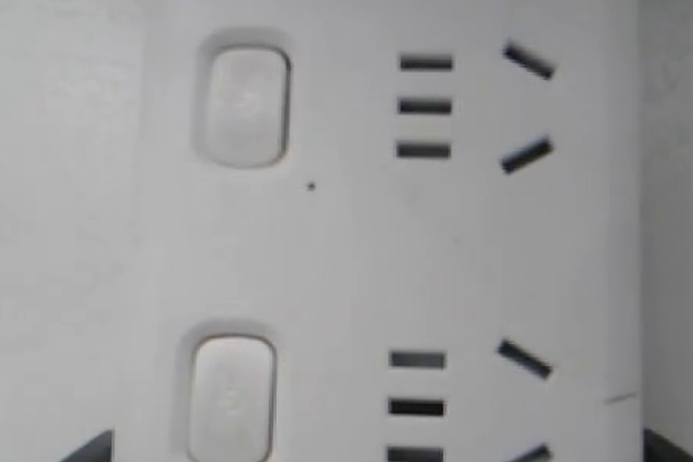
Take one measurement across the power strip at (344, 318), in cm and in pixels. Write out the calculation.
Real size ≈ 6.6 cm
Edges: (134, 318), (638, 318)
Apparent size = 638 - 134 = 504 px
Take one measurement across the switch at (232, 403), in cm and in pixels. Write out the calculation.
Real size ≈ 1.0 cm
Edges: (191, 401), (271, 405)
Apparent size = sqrt((271 - 191)^2 + (405 - 401)^2) = 80 px
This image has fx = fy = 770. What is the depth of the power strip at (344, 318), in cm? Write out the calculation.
Distance = focal length * real size / apparent size = 770 * 6.6 / 504 = 10.1 cm
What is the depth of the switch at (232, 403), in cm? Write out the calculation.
Distance = focal length * real size / apparent size = 770 * 1.0 / 80 = 9.6 cm
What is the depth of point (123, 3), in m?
0.140
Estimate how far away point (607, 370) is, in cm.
9.8
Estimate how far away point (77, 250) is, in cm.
13.4
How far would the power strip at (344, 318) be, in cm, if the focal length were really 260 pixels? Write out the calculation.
Distance = focal length * real size / apparent size = 260 * 6.6 / 504 = 3.4 cm
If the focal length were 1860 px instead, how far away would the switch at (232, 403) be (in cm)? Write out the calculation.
Distance = focal length * real size / apparent size = 1860 * 1.0 / 80 = 23.2 cm
